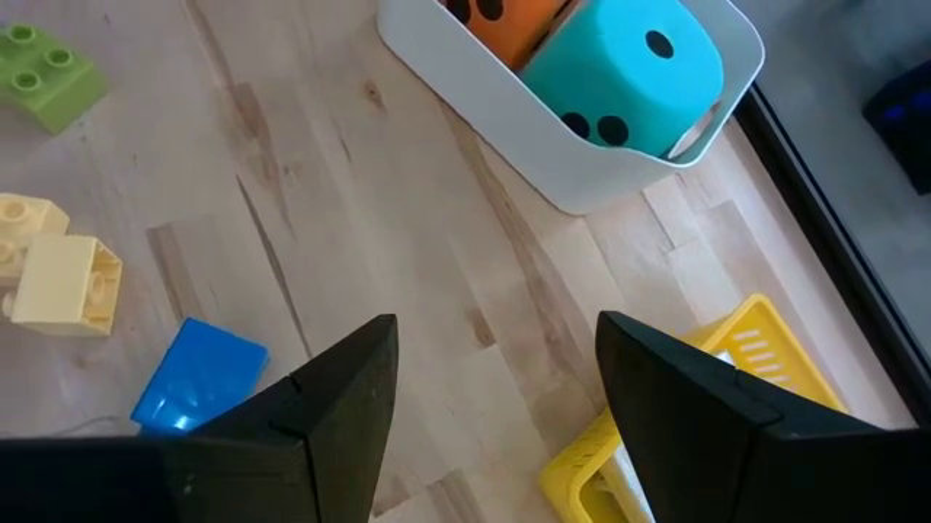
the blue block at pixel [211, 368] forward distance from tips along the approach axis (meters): 0.050
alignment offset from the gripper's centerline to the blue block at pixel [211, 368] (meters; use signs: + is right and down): [-0.102, +0.041]
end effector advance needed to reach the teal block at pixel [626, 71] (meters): 0.138
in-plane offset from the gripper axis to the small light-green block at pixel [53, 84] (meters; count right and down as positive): [-0.180, -0.055]
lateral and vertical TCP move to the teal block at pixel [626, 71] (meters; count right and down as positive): [+0.064, -0.060]
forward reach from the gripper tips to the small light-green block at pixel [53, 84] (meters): 0.110
